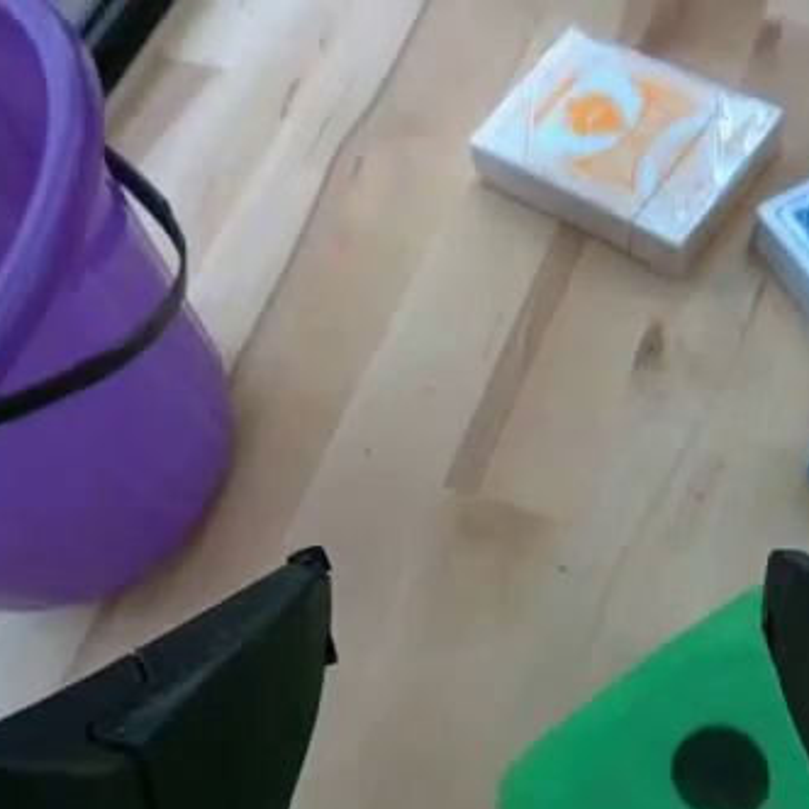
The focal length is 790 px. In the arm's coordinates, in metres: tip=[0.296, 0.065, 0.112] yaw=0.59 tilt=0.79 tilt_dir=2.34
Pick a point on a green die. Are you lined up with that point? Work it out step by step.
Green die: at (685, 756)
Where the gripper would land, going straight down: (598, 693)
Error right in the image ≈ 0.019 m
Error up in the image ≈ -0.021 m
Image right, in the arm's axes = (cos(yaw), sin(yaw)) = (cos(0.59), sin(0.59)) = (0.831, 0.556)
Image up, in the arm's axes = (-sin(yaw), cos(yaw)) = (-0.556, 0.831)
Move = error right · image right + error up · image up = 0.019 · (0.831, 0.556) + (-0.021) · (-0.556, 0.831) = (0.027, -0.007) m
Goal = tip + move = (0.296, 0.065) + (0.027, -0.007) = (0.323, 0.058) m
Distance to move = √(0.027² + (-0.007)²) = 0.028 m
Lined up (within 0.02 m)? 0.028 ≥ 0.02, so no
